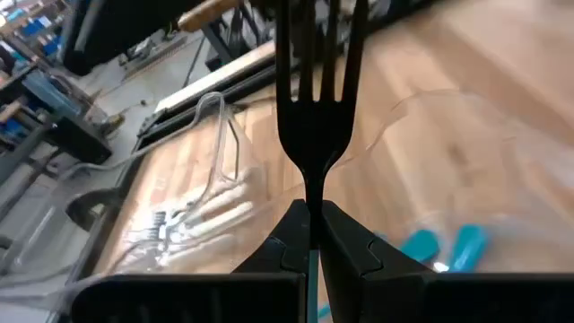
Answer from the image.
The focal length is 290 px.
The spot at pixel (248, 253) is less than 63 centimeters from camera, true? Yes
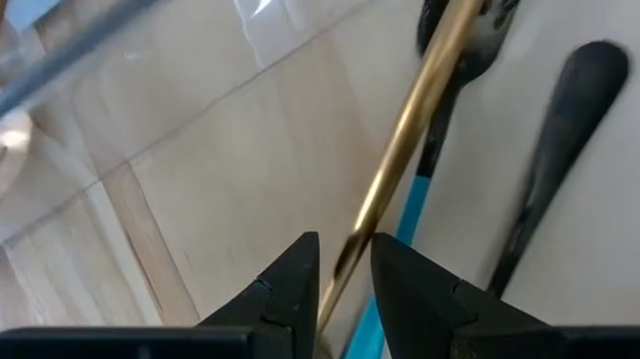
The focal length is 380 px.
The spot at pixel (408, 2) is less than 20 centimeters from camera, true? Yes
